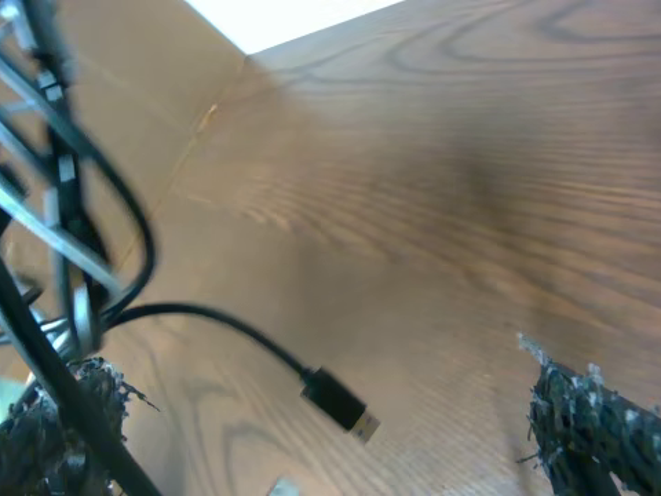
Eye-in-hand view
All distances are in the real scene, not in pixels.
How much distance lies between the point at (431, 97) and the point at (598, 116), point to point? No need to be exact.
I'd say 17 cm.
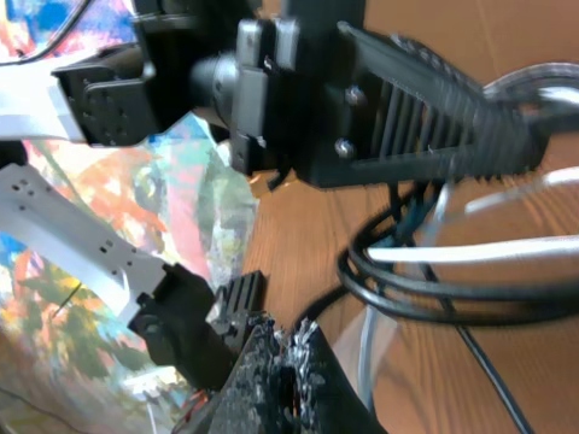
How much distance lies between the point at (485, 36) and the point at (421, 327), point to point? No need to be exact.
I'd say 64 cm.
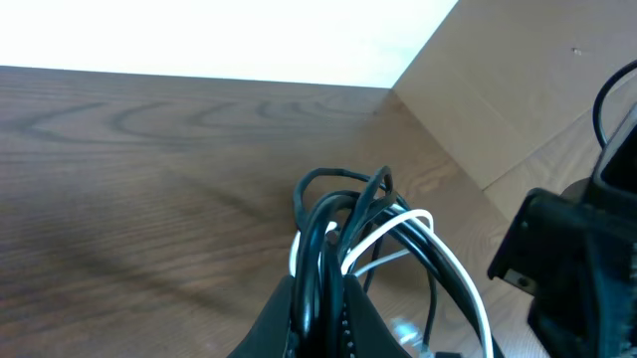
How much distance lies between the point at (206, 74) and the point at (316, 68), point to point? No need to be exact.
I'd say 26 cm.
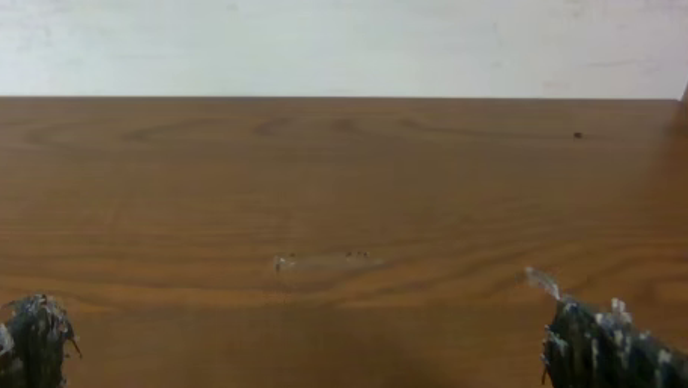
How much distance lies between the point at (243, 258) and the point at (17, 49), point to point? No need to be exact.
I'd say 42 cm.
